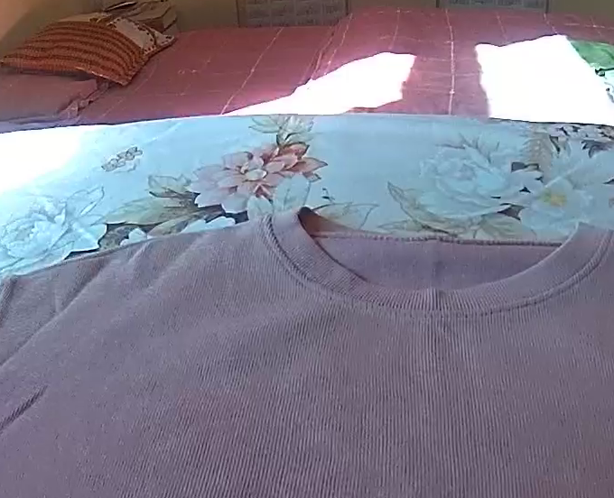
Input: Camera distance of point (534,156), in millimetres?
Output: 466 millimetres.
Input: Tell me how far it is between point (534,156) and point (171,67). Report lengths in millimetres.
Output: 1469 millimetres.
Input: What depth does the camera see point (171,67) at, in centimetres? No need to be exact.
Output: 176 centimetres.
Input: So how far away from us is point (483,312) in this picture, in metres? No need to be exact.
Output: 0.32 metres.
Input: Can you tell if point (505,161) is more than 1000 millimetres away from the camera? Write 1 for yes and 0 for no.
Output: 0
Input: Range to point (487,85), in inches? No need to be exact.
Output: 50 inches.
